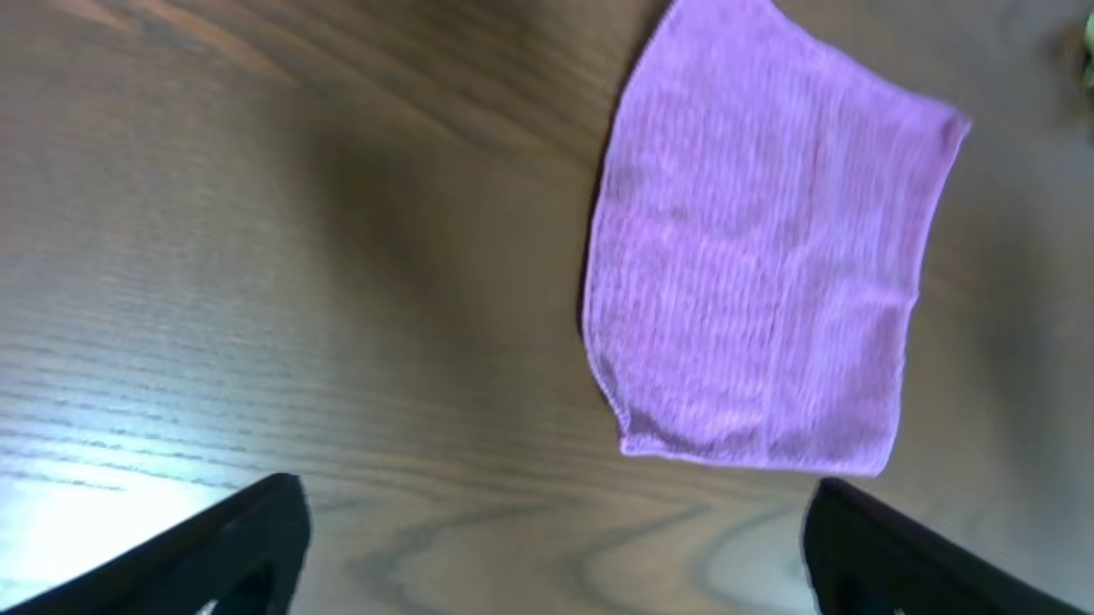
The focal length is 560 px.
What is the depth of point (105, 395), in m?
0.218
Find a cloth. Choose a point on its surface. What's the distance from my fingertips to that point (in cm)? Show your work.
Where the fingertips would meet: pixel (546, 504), depth ≈ 9.5 cm
Cloth: pixel (780, 159), depth ≈ 37.1 cm
Forward = object depth − fingertip depth = 37.1 − 9.5 = 27.6 cm
Right of the fingertips ≈ 15.4 cm
Down from the fingertips ≈ -13.4 cm
Straight-line distance = √(forward² + right² + down²) = √(27.6² + 15.4² + (-13.4)²) = 34.3 cm
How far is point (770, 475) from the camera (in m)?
0.389
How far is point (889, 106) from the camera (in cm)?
41.9
